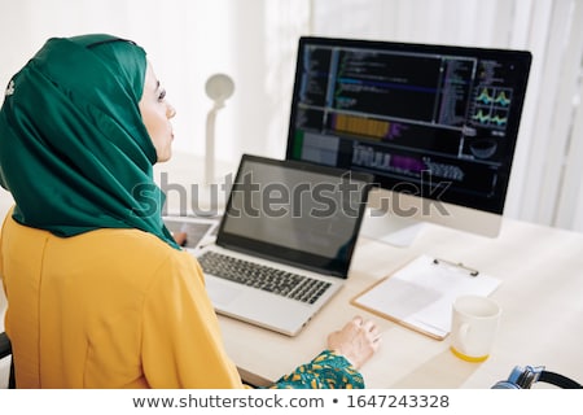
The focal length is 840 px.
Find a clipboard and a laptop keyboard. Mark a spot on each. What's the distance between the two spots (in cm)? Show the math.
Clipboard: pixel (424, 293), depth: about 177.7 cm
Laptop keyboard: pixel (263, 276), depth: about 181.1 cm
Difference in the image plane: about 34.5 cm
Depth difference = 181.1 - 177.7 = 3.4 cm
Straight-line distance = sqrt(difference in the image plane^2 + depth difference^2) = sqrt(34.5^2 + 3.4^2) = 34.7 cm
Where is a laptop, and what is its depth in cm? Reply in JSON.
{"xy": [284, 241], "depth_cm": 189.6}
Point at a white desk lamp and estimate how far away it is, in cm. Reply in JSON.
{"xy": [218, 96], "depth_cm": 230.2}
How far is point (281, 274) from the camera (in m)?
1.822
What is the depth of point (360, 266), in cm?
191.2
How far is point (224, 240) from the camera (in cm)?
196.0
